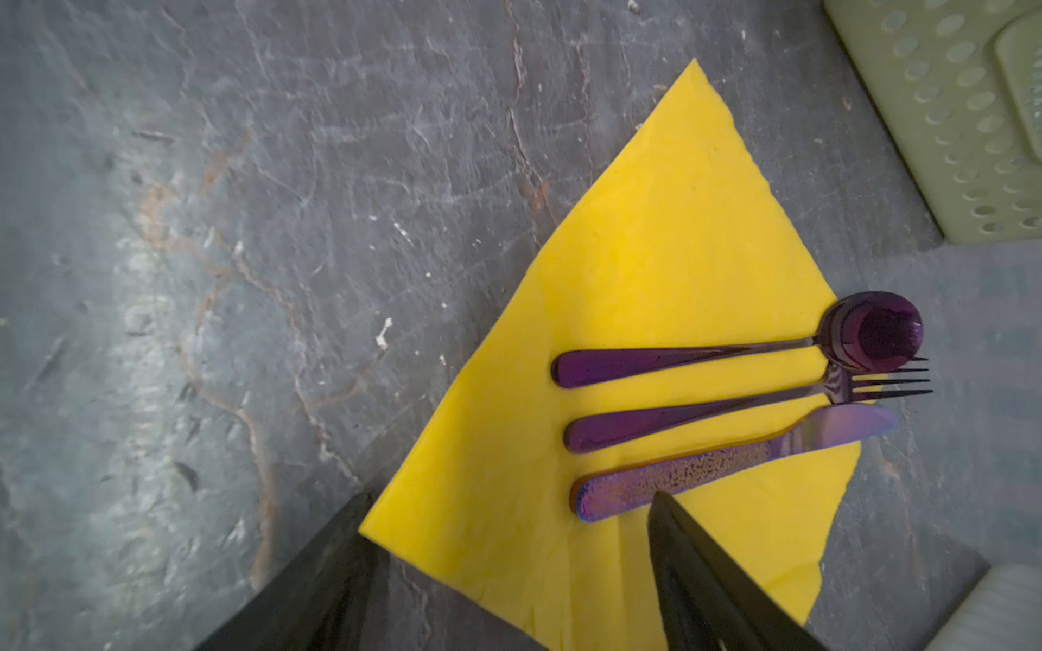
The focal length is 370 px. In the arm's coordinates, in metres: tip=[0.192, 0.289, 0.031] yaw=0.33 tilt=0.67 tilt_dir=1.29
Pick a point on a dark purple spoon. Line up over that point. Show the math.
Dark purple spoon: pixel (870, 329)
Where the gripper would land: (483, 494)
Error right in the picture ≈ 0.201 m
Error up in the picture ≈ 0.049 m
Picture right, in the arm's axes = (cos(yaw), sin(yaw)) = (cos(0.33), sin(0.33)) = (0.946, 0.324)
Picture up, in the arm's axes = (-sin(yaw), cos(yaw)) = (-0.324, 0.946)
Move = error right * picture right + error up * picture up = 0.201 * (0.946, 0.324) + 0.049 * (-0.324, 0.946) = (0.174, 0.111) m
Target = tip + move = (0.192, 0.289) + (0.174, 0.111) = (0.366, 0.400) m
Distance to move = sqrt(0.174^2 + 0.111^2) = 0.206 m
Already lined up (within 0.02 m)? 0.206 >= 0.02, so no
